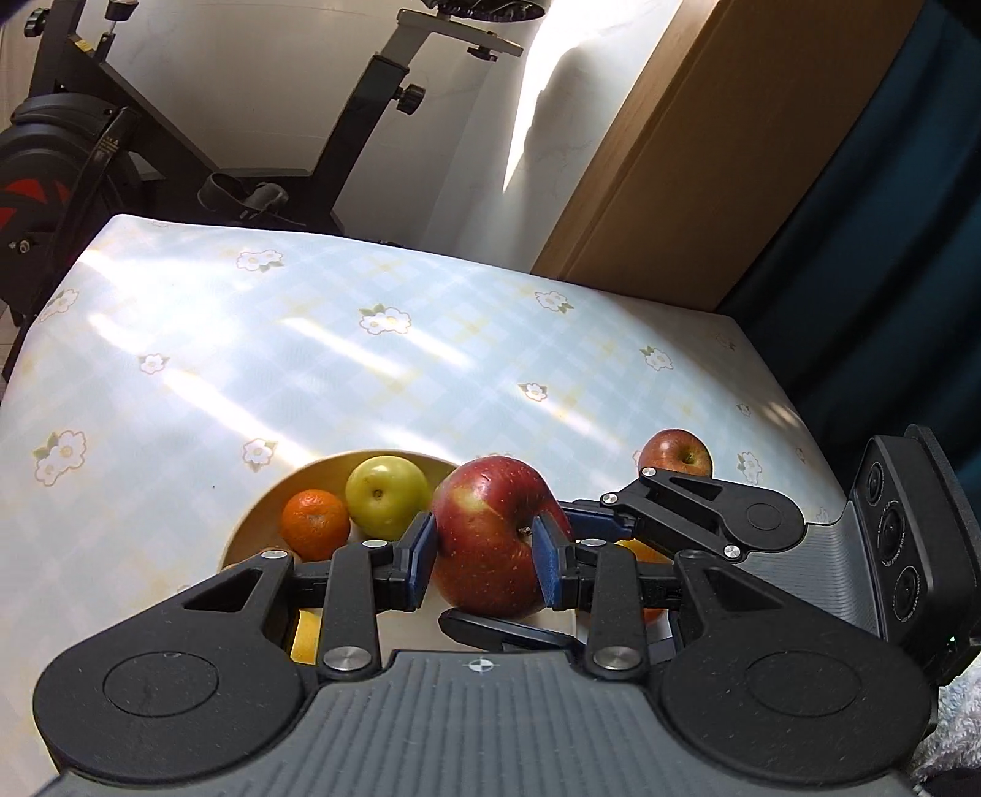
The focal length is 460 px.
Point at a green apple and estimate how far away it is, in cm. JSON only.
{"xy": [386, 491], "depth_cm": 22.9}
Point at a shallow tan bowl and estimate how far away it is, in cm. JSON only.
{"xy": [400, 632], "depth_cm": 22.4}
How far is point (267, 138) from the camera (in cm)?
77.2
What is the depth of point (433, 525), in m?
0.139
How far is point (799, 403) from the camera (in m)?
0.601
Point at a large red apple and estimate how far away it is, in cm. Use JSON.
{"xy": [485, 504], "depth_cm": 14.8}
